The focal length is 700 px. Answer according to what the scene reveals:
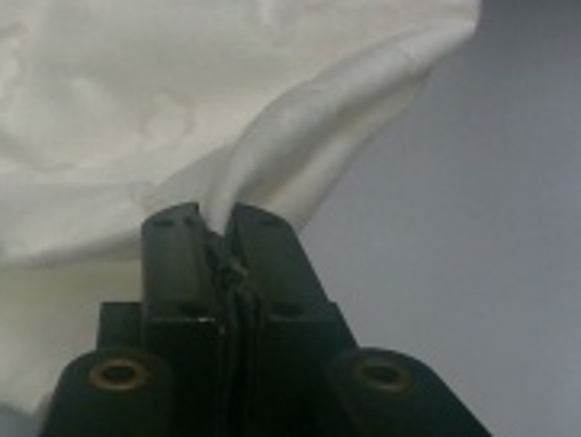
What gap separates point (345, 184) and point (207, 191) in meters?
0.172

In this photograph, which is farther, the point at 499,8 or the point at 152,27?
the point at 499,8

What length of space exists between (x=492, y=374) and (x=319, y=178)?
0.472ft

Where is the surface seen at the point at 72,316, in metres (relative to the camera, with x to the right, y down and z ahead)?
(-0.045, 0.020, 0.138)

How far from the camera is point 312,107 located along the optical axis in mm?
123

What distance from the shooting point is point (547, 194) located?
0.943ft

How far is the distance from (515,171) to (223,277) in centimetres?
22.1

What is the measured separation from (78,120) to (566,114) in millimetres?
219

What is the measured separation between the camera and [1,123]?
0.483ft

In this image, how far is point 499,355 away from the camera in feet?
0.847

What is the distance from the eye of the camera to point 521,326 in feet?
0.863

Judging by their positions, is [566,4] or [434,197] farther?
[566,4]

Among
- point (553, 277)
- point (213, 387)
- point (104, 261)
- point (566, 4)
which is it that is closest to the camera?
point (213, 387)

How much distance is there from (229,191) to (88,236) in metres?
0.029

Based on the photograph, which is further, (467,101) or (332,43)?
(467,101)

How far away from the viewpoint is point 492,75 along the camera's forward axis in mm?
313

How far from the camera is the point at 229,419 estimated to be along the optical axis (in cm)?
8.5

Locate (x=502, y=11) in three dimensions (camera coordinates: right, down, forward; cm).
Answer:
(8.8, -8.9, 32.9)

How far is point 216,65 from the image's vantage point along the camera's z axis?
147 millimetres

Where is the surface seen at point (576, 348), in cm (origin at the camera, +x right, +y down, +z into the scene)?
(9.4, 4.5, 25.9)

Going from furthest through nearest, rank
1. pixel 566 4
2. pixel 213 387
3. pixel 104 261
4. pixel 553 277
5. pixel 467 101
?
pixel 566 4, pixel 467 101, pixel 553 277, pixel 104 261, pixel 213 387

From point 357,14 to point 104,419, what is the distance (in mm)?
106

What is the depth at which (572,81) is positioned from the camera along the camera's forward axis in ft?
1.021
